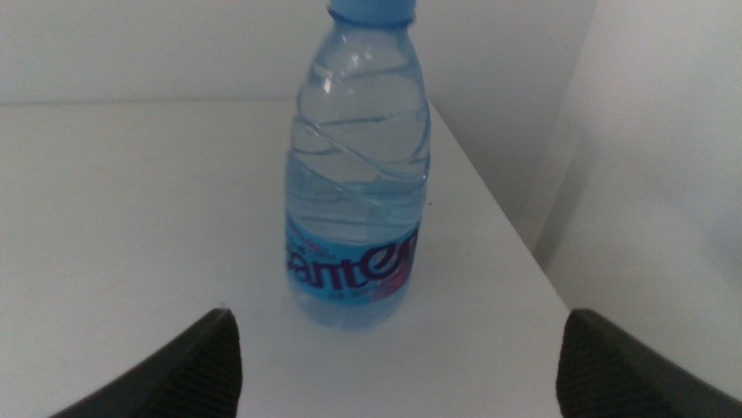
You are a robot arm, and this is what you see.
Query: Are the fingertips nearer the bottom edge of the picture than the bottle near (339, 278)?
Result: yes
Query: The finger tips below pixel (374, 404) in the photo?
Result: no
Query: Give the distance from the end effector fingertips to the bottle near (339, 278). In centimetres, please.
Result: 11.3 centimeters
